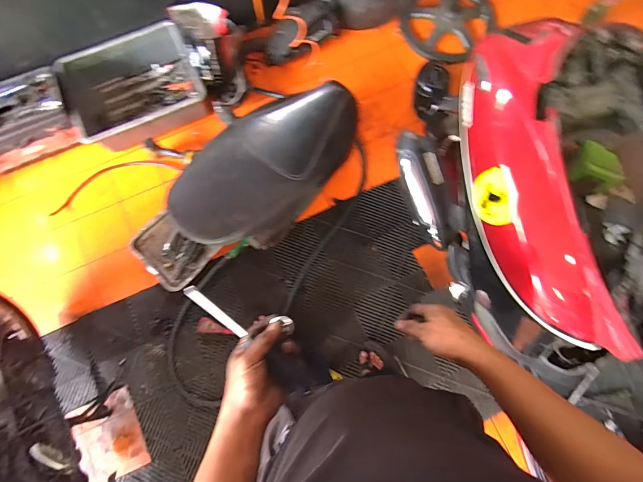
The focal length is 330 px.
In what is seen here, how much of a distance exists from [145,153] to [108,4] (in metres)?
0.607

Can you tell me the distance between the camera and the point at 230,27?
1.319m

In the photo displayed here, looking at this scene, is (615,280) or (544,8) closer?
(615,280)

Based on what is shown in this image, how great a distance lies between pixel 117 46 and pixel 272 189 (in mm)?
1077

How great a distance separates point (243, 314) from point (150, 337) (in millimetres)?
366

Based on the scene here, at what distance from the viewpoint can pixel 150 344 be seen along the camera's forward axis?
4.205 ft

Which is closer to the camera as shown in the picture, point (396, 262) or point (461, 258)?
point (461, 258)

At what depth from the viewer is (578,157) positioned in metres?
1.355

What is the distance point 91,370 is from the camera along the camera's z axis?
1.286 metres

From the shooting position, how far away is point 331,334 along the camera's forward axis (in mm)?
1289

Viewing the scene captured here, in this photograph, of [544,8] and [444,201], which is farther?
[544,8]

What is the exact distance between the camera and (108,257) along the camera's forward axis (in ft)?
4.603

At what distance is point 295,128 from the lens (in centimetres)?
109.2

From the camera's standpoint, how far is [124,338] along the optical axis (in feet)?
4.321

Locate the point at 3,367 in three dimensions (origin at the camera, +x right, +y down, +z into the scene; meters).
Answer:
(-0.920, 0.365, 0.945)

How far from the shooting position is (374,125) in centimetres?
147.7

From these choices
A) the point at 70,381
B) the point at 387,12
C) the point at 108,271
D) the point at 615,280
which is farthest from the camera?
the point at 387,12

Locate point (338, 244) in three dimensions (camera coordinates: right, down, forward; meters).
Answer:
(0.073, 0.016, 1.390)

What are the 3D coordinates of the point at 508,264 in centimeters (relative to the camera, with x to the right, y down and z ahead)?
(39.6, 5.0, 69.3)

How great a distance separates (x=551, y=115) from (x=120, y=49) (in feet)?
5.485

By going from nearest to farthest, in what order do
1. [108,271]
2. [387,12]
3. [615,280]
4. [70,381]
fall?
[615,280] < [70,381] < [108,271] < [387,12]

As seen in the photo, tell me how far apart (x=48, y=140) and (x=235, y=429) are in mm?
1572

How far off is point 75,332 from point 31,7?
1274 mm
